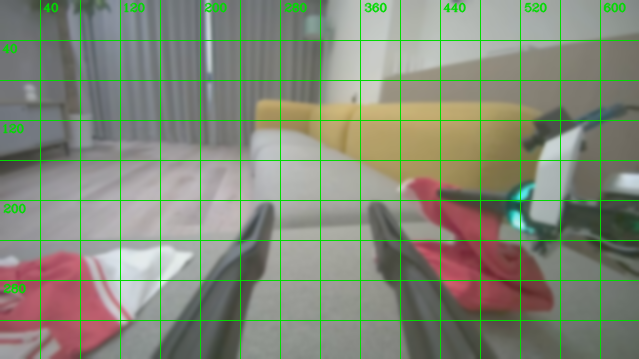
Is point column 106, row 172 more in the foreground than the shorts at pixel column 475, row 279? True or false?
false
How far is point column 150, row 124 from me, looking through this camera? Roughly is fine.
320cm.
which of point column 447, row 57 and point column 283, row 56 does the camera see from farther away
Point column 283, row 56 is further.
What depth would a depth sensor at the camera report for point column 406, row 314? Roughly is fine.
7cm.
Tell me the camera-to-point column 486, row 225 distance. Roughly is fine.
Maybe 27cm.
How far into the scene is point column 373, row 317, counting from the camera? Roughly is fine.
It's roughly 26cm from the lens.
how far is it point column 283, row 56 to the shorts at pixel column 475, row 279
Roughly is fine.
It's about 376cm.
